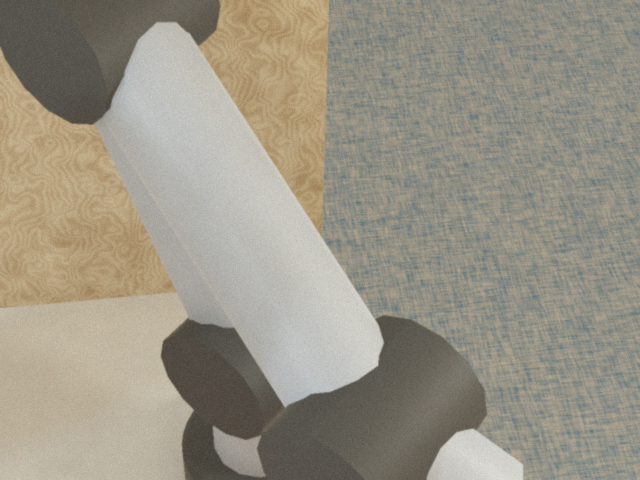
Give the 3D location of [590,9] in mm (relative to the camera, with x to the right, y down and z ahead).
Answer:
(575, -490, 2561)

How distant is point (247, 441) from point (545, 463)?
1106 millimetres

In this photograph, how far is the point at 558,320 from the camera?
1.96m

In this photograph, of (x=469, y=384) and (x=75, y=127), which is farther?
(x=75, y=127)

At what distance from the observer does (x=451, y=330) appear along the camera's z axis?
1945mm

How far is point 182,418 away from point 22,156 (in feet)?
0.70

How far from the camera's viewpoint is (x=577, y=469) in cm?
176.8

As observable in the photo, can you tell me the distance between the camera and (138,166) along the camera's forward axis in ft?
1.97

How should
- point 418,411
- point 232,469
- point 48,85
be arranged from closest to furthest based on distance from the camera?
1. point 418,411
2. point 48,85
3. point 232,469

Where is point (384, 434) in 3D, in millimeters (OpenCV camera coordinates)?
(30, 89, 554)

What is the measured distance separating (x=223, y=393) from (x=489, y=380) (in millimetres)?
1227

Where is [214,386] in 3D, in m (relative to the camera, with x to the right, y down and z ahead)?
(-0.061, 0.085, 0.702)

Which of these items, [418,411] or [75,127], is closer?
[418,411]

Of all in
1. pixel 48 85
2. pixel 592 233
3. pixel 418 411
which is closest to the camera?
pixel 418 411

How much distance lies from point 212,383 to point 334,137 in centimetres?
158.9

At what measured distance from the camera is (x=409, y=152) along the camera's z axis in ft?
7.34

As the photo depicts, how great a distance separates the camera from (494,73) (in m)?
2.40

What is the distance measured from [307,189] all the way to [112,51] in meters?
0.31

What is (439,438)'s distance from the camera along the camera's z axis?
57.2cm

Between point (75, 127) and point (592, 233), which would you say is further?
point (592, 233)

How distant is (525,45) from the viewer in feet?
8.10

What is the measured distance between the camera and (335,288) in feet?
1.92

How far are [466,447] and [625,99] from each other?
1890 millimetres
